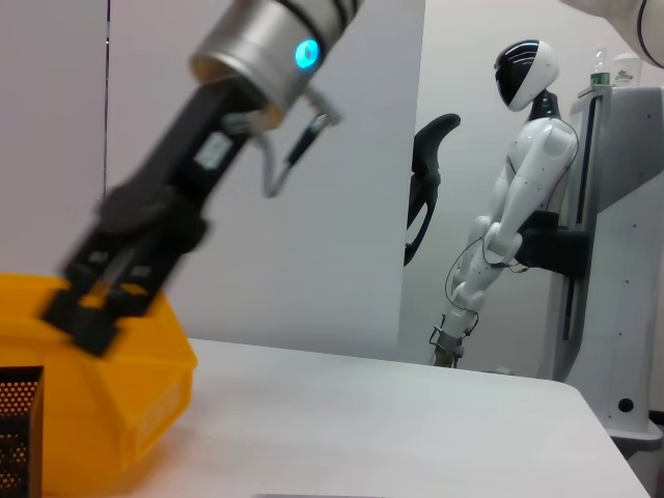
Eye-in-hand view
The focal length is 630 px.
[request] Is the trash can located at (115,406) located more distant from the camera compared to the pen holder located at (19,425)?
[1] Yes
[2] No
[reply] [1] Yes
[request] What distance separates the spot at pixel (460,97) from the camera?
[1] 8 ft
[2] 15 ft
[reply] [1] 8 ft
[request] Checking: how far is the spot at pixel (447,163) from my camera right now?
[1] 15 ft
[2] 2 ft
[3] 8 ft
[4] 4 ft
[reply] [3] 8 ft
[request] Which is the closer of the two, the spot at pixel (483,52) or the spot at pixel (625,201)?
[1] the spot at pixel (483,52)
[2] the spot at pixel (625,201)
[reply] [2] the spot at pixel (625,201)
